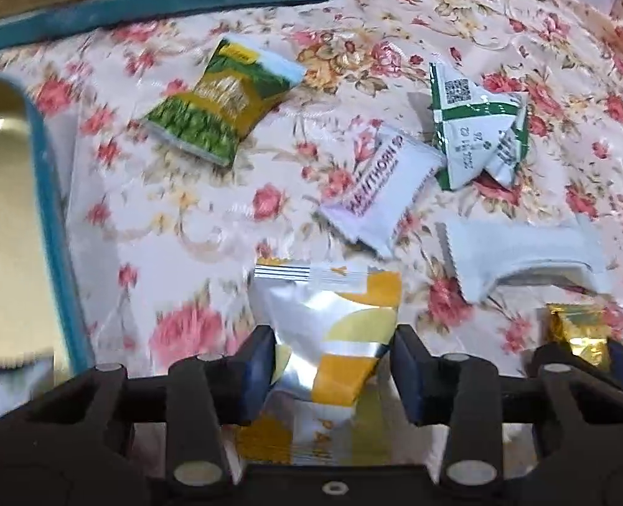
Report the depth value at point x=177, y=452. A rough figure will do. Tell me briefly.

About 67 mm.

Depth check: is point x=40, y=317 in front of point x=590, y=132 from the camera's point of view? Yes or no?

yes

Report the depth value at point x=617, y=262. A rough figure will do. Tell me briefly.

214 mm or so.

In this picture, how far from the camera is point x=264, y=66? A rough figure will do. Tell me briefly.

Around 213 mm.

What distance separates point x=221, y=35 from the camera? A rough figure will do. Tell me briefly.

I'd say 222 mm.

Depth reading at point x=88, y=144? A rough figure will do. Tell me briefly.

Point x=88, y=144 sits about 197 mm away.

